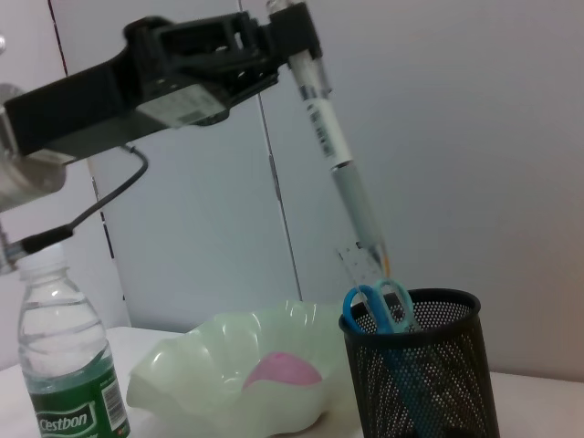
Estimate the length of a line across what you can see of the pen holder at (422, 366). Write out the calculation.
Physical size: about 7.7 cm
Edge pixels: (349, 362), (487, 362)
Apparent size = 487 - 349 = 138 px
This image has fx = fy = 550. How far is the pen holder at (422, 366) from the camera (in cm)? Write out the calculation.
Distance = focal length * physical size / apparent size = 550 * 7.7 / 138 = 30.7 cm
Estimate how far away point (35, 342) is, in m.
0.381
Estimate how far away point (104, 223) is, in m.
0.871
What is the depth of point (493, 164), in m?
0.419
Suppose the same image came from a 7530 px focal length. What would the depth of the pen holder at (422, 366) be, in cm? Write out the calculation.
Distance = focal length * physical size / apparent size = 7530 * 7.7 / 138 = 420.2 cm
